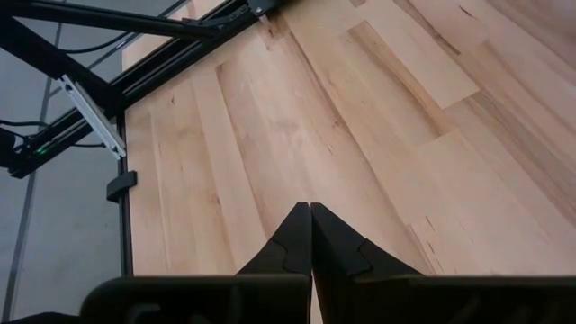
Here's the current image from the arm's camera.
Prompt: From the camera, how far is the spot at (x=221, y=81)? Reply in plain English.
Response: Roughly 0.465 m.

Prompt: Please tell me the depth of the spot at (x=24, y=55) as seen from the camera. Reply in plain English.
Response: 0.415 m from the camera.

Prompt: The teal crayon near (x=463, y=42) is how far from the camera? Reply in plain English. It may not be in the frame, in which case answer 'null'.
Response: null

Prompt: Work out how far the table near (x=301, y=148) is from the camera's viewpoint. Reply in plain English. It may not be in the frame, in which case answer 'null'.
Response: The camera is 0.357 m from the table near (x=301, y=148).

